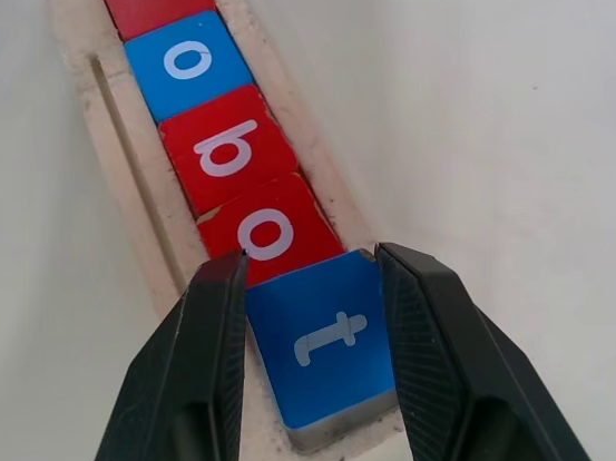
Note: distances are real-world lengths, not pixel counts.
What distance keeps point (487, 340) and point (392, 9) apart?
125 millimetres

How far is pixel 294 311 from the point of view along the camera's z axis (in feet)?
0.324

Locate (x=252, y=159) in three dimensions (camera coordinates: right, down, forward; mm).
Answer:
(-15, -19, 118)

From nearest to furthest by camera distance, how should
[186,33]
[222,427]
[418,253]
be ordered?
[222,427] → [418,253] → [186,33]

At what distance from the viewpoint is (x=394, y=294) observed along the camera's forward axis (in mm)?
89

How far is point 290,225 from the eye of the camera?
108 millimetres

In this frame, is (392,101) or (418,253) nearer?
(418,253)

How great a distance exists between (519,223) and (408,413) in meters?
0.073

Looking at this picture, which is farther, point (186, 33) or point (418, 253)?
point (186, 33)

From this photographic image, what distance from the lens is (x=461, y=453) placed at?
0.207 feet

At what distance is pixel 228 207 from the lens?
11.0 cm

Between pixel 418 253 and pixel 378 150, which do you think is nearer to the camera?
pixel 418 253

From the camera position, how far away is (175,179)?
0.120 metres

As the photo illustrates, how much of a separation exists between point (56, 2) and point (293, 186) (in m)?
0.110

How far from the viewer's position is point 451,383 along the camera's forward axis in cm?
6.1

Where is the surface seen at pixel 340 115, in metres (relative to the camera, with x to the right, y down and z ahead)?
(0.010, -0.036, 0.138)

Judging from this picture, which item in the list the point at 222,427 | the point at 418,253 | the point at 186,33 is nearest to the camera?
the point at 222,427

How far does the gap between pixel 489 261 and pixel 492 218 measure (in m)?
0.013

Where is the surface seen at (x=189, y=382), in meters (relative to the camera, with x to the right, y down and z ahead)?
(-0.016, 0.021, 0.060)

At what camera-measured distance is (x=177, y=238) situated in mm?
116

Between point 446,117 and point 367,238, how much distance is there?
0.163 feet

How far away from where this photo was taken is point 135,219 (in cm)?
11.8

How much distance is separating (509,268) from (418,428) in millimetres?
67
